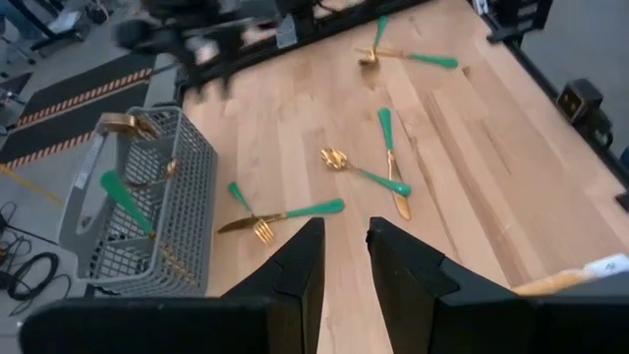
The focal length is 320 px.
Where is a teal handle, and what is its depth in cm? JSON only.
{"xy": [112, 185], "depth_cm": 36.1}
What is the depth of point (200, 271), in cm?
51.4
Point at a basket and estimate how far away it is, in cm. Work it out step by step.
Location: (136, 264)
Opposite edges: (69, 195), (212, 205)
Span in pixels = √((212 - 69)² + (205 - 195)²) = 143 px
Physical span ≈ 21.6 cm
Depth = focal length × physical span / span in pixels = 320 × 21.6 / 143 = 48.3 cm
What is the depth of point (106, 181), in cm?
35.7
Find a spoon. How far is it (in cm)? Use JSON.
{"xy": [335, 158], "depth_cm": 55.9}
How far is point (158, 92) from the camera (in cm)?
246.3
